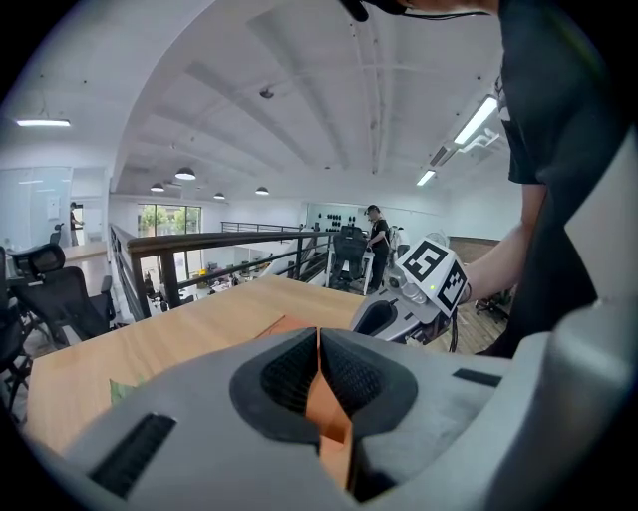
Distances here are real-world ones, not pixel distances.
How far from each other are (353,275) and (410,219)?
3925 millimetres

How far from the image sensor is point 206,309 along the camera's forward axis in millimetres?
493

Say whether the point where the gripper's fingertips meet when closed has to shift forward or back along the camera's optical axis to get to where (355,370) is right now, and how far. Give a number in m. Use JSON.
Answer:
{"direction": "back", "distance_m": 0.043}

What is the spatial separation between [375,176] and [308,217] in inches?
117.84

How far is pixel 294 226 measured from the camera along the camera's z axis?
600.7 centimetres

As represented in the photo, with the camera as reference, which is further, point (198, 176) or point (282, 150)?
point (198, 176)

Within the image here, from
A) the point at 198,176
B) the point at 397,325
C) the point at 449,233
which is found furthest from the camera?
the point at 198,176

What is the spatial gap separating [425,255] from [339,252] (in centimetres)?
217.8

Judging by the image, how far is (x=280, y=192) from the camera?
591.7cm

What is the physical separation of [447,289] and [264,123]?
4426mm

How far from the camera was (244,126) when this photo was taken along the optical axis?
2.891 metres

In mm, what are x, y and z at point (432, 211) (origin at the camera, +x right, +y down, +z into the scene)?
(3935, -1522, 4375)

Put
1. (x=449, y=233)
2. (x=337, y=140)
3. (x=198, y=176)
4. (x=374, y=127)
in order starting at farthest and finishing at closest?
(x=198, y=176), (x=449, y=233), (x=337, y=140), (x=374, y=127)

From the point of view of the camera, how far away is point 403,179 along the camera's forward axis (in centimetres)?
458.3

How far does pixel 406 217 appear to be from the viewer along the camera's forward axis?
15.597 feet

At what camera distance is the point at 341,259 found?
7.729 ft

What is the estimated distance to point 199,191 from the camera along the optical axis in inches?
200.40

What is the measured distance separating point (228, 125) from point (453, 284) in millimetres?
4869

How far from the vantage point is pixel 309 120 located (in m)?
2.786

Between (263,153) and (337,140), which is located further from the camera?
(263,153)

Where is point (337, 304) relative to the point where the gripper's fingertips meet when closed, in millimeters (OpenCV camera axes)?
(84, 187, 590)

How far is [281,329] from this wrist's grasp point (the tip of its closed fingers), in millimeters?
322

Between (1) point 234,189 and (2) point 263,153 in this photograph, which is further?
(1) point 234,189

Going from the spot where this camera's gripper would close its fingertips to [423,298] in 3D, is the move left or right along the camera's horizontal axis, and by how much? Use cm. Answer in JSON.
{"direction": "right", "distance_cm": 12.7}

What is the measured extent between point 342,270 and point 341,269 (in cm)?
2.3

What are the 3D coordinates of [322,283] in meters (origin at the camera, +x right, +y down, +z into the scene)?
(0.080, 0.552, 2.831)

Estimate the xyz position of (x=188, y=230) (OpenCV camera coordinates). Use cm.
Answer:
(-534.1, -103.4, 505.7)
